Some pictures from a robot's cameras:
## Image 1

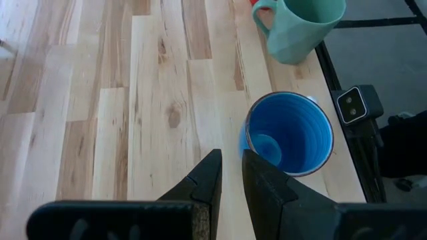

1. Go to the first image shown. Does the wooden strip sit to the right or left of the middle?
left
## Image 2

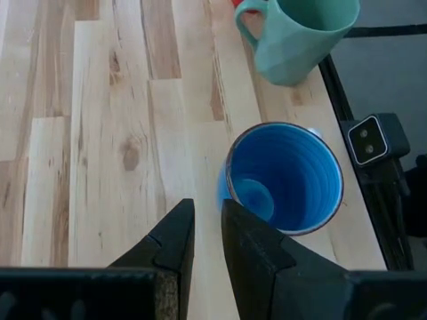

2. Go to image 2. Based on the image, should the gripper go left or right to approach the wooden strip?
left
